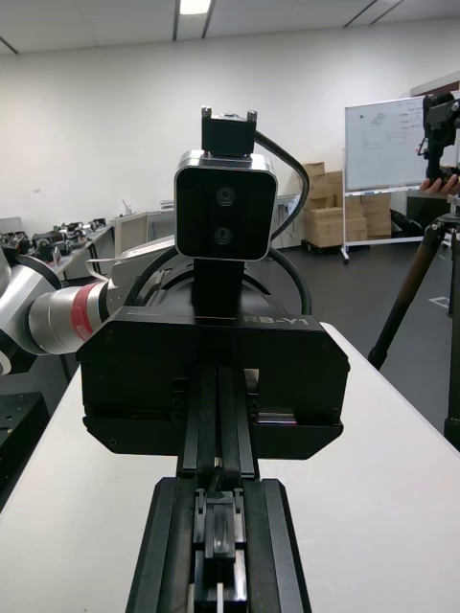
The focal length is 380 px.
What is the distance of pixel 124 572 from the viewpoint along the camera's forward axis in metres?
0.466

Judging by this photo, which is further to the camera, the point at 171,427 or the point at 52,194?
the point at 52,194

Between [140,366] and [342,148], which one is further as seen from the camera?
[342,148]

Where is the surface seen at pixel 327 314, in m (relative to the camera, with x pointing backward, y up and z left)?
(-3.240, -0.061, -0.881)

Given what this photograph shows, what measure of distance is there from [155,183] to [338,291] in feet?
9.214

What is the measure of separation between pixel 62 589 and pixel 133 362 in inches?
18.25

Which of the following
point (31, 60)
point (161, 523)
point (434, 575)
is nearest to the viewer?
point (161, 523)

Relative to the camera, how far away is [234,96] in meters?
4.758

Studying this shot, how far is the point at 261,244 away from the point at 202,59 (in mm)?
5401

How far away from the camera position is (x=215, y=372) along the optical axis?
0.517 feet

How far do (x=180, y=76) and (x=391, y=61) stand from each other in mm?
2732

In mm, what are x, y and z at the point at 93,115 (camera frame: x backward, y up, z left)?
(-4686, 2413, 1646)

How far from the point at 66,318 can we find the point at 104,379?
26.0 centimetres

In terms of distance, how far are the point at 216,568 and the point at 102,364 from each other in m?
0.103

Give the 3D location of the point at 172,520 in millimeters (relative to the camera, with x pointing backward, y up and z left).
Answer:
(-87, -50, 12)

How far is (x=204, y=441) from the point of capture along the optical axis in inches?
4.62

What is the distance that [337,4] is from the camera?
13.551 ft

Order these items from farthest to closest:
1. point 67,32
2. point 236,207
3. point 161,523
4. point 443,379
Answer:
point 67,32
point 443,379
point 236,207
point 161,523

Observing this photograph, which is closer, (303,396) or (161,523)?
(161,523)

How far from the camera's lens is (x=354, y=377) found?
0.830m

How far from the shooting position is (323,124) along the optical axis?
4.936m

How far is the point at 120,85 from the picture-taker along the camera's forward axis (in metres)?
4.622

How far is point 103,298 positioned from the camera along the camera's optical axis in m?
0.381
